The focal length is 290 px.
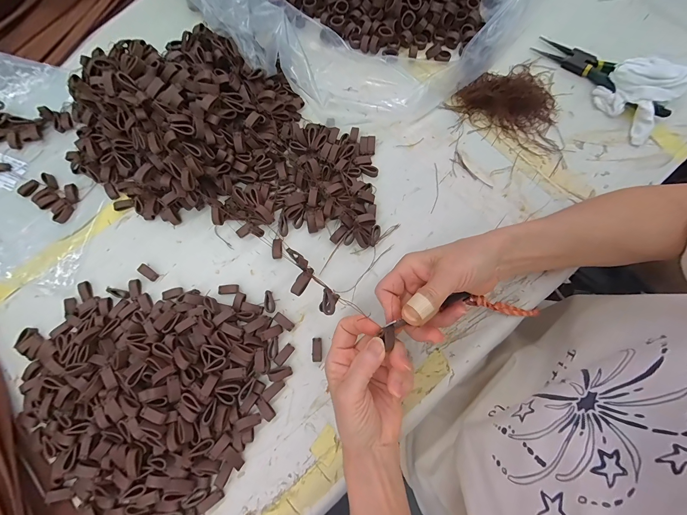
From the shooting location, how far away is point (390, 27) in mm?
383

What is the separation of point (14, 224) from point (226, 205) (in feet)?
0.88

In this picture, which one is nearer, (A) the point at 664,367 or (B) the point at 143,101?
(A) the point at 664,367

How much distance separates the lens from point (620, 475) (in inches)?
6.87

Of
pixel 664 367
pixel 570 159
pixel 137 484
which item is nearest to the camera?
pixel 664 367

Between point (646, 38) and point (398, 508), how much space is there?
628mm

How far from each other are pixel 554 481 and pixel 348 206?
0.28m

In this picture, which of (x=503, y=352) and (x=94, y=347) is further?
(x=503, y=352)

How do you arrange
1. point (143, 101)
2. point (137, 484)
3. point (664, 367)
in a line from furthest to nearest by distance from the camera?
1. point (143, 101)
2. point (137, 484)
3. point (664, 367)

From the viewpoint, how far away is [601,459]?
0.19 m

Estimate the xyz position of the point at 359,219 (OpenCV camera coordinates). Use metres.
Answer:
(0.018, -0.042, 0.323)

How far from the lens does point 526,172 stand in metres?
0.35

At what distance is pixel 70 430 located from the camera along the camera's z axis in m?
0.28

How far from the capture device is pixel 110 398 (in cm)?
27.9

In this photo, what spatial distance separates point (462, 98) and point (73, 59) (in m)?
0.57

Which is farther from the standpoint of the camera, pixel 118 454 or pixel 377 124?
pixel 377 124

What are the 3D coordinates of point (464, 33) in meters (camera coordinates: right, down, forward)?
(0.160, -0.294, 0.387)

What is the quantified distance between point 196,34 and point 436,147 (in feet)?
1.05

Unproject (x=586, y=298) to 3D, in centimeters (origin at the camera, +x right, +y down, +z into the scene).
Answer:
(28.4, 4.8, 34.3)

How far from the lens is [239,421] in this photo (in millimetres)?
279

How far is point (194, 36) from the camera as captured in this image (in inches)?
13.98

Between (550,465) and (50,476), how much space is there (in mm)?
435

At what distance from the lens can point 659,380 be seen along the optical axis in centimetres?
19.3
